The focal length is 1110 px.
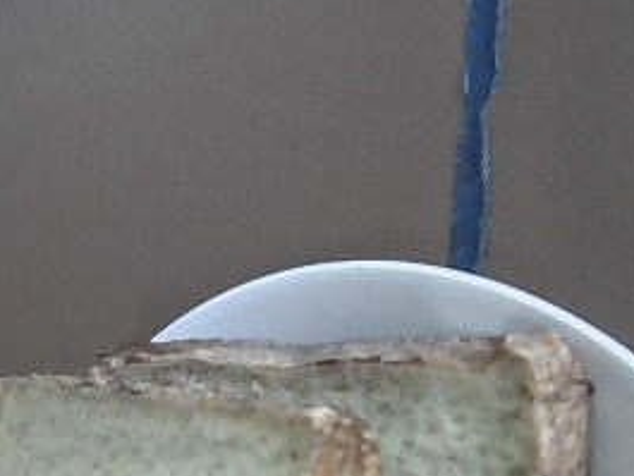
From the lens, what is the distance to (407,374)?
8.19 inches

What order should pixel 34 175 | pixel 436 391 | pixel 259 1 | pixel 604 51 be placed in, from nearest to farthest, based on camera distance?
pixel 436 391 → pixel 604 51 → pixel 259 1 → pixel 34 175

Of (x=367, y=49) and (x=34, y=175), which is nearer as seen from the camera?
(x=367, y=49)

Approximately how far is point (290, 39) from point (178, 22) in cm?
4.5

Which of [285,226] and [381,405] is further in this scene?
[285,226]

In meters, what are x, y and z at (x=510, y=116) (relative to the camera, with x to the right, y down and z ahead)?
(0.043, -0.027, 0.264)

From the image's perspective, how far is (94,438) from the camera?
164 mm

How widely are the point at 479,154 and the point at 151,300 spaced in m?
0.105

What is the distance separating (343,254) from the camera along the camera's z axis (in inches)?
11.12

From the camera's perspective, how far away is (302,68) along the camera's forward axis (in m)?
0.302

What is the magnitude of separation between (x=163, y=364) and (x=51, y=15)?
176 millimetres

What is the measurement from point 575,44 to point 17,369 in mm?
194

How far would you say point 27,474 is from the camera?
0.166 meters

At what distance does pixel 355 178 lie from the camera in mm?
285

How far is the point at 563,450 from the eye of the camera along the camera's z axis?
20.0 centimetres

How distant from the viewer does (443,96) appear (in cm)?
27.5

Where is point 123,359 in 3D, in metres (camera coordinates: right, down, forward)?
(-0.044, 0.028, 0.251)

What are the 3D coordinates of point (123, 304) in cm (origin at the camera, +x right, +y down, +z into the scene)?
(-5.7, 2.0, 32.4)

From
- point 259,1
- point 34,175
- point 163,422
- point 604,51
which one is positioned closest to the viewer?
point 163,422

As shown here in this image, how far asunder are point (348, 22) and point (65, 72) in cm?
11.1

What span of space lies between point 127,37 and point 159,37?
0.54 inches

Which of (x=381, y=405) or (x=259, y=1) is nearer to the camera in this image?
(x=381, y=405)

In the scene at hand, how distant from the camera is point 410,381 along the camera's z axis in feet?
0.680
